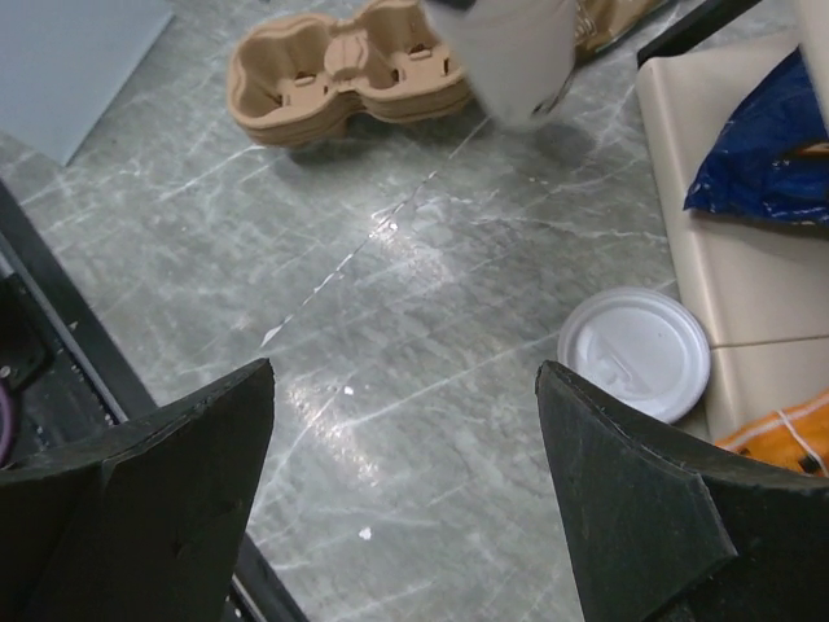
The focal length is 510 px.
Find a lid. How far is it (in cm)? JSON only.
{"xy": [628, 340], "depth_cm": 34.2}
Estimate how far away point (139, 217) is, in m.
0.50
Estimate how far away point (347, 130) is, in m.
0.47
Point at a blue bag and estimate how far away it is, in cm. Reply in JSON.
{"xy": [764, 171], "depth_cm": 31.0}
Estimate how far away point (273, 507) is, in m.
0.40
